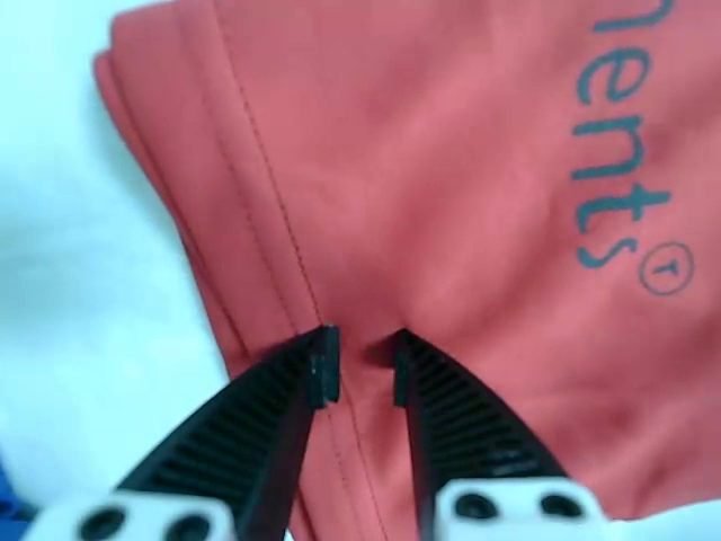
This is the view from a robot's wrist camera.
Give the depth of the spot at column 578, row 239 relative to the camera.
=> 12.8 cm
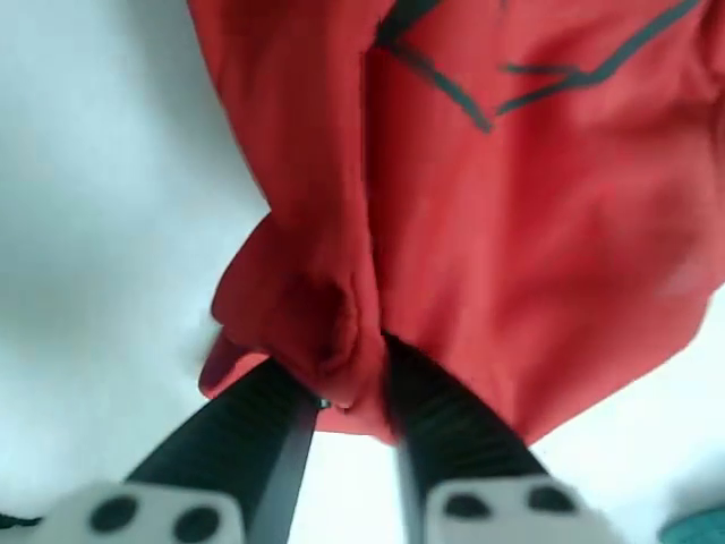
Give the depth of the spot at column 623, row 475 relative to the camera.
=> 18.2 cm
